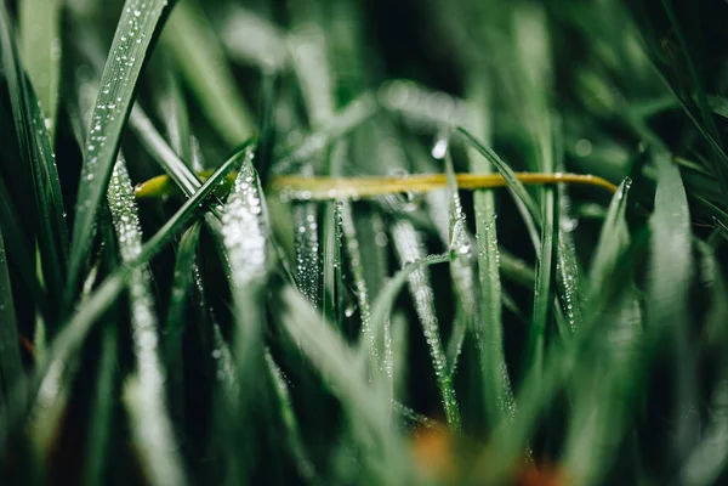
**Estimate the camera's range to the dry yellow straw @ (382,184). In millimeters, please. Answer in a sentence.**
Relative to the camera, the dry yellow straw @ (382,184) sits at a depth of 121 millimeters.

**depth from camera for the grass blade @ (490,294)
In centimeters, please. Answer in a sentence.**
Relative to the camera, the grass blade @ (490,294) sits at a depth of 10.2 centimeters.

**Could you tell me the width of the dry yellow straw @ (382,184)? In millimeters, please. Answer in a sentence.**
The width across the dry yellow straw @ (382,184) works out to 3 millimeters.

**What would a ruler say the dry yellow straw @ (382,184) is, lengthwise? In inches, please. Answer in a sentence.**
The span of the dry yellow straw @ (382,184) along its longest direction is 3.0 inches.

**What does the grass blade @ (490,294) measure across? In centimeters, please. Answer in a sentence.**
Measured across, the grass blade @ (490,294) comes to 0.3 centimeters.

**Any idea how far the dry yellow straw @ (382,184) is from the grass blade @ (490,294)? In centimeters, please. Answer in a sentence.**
The actual distance between the dry yellow straw @ (382,184) and the grass blade @ (490,294) is close to 2.9 centimeters.

